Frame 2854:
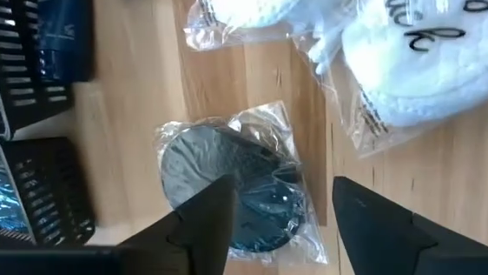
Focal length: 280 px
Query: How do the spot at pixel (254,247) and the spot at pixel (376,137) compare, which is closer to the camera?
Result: The spot at pixel (376,137) is closer to the camera.
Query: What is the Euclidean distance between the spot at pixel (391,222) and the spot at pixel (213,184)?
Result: They're about 0.054 meters apart.
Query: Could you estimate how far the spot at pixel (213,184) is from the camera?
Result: 0.094 meters, roughly.
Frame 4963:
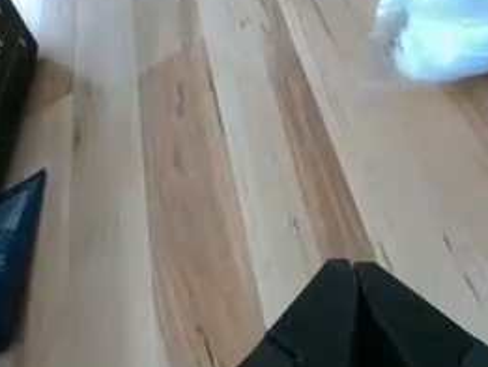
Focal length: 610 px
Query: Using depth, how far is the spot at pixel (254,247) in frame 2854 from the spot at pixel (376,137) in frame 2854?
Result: That's roughly 0.103 meters.
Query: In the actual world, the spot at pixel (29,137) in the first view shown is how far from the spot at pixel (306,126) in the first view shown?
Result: Around 0.194 meters, point to point.
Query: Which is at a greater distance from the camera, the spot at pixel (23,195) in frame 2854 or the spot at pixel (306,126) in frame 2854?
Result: The spot at pixel (23,195) in frame 2854 is further away.
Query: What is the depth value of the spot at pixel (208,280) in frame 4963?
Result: It's roughly 0.235 meters from the lens.
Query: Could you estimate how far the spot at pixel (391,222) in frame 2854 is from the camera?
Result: Looks like 0.065 meters.
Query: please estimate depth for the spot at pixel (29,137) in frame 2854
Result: Approximately 0.205 meters.
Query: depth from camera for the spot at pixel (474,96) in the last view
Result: Its depth is about 0.220 meters.
